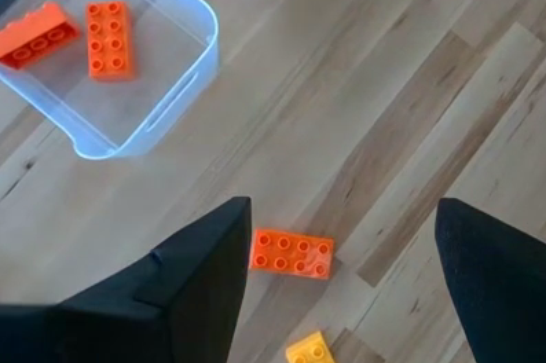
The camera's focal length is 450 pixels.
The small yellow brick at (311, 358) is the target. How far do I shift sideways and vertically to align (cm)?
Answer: left 1.1 centimeters; down 22.4 centimeters
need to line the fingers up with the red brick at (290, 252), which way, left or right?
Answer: left
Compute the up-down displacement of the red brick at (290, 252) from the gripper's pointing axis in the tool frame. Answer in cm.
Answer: down 14.6 centimeters
